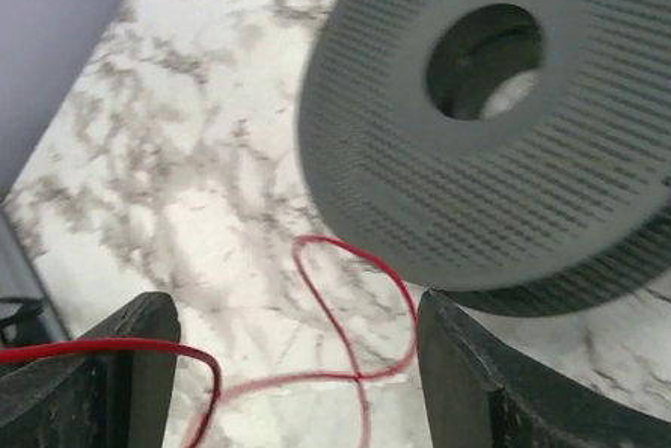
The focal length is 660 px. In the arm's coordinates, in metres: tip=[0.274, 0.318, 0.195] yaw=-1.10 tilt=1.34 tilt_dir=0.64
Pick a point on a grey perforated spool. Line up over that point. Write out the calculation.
Grey perforated spool: pixel (579, 83)
Going straight down, the gripper lands at: (553, 401)
Gap right in the image ≈ 0.049 m
Gap up in the image ≈ 0.107 m
Image right, in the arm's axes = (cos(yaw), sin(yaw)) = (cos(-1.10), sin(-1.10)) = (0.454, -0.891)
Image up, in the arm's axes = (-sin(yaw), cos(yaw)) = (0.891, 0.454)
Move = gap right × image right + gap up × image up = 0.049 × (0.454, -0.891) + 0.107 × (0.891, 0.454) = (0.118, 0.005) m
New position = tip + move = (0.274, 0.318) + (0.118, 0.005) = (0.392, 0.323) m
Distance to move = √(0.118² + 0.005²) = 0.118 m
Lined up before the move (within 0.02 m)? 0.118 ≥ 0.02, so no
